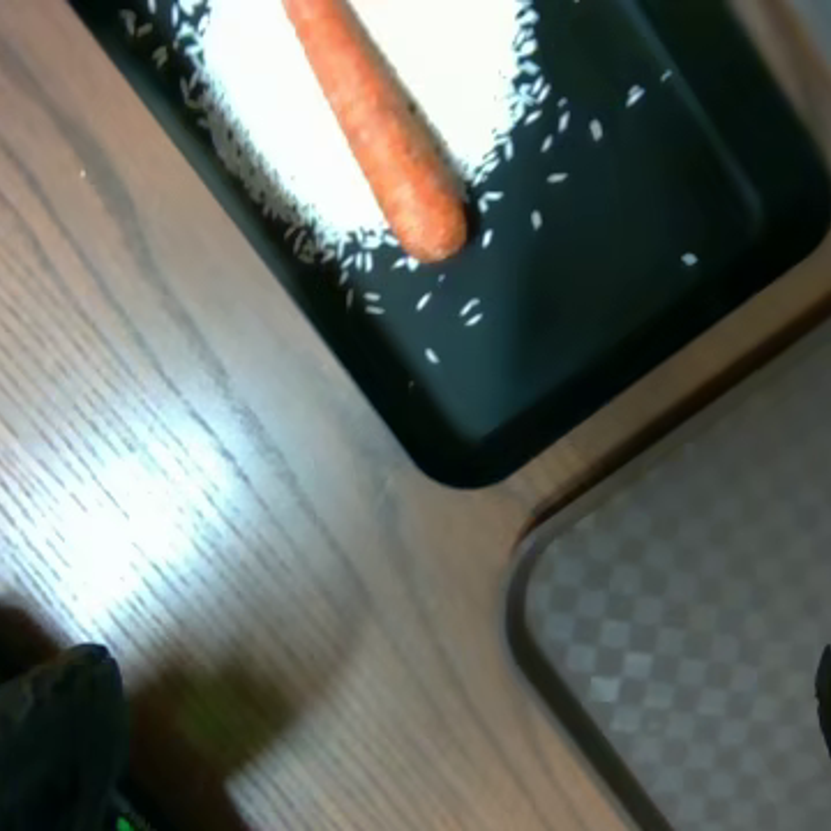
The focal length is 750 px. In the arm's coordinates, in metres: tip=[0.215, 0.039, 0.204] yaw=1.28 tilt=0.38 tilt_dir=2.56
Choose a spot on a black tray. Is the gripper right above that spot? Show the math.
Black tray: pixel (700, 183)
Where the gripper would land: (404, 452)
Offset right in the picture ≈ 0.120 m
Offset up in the picture ≈ 0.110 m
Picture right, in the arm's axes = (cos(yaw), sin(yaw)) = (cos(1.28), sin(1.28)) = (0.287, 0.958)
Picture up, in the arm's axes = (-sin(yaw), cos(yaw)) = (-0.958, 0.287)
Move = offset right × picture right + offset up × picture up = 0.120 × (0.287, 0.958) + 0.110 × (-0.958, 0.287) = (-0.071, 0.147) m
Target = tip + move = (0.215, 0.039) + (-0.071, 0.147) = (0.144, 0.186) m
Length of the move = √((-0.071)² + 0.147²) = 0.163 m
Lined up (within 0.02 m)? 0.163 ≥ 0.02, so no
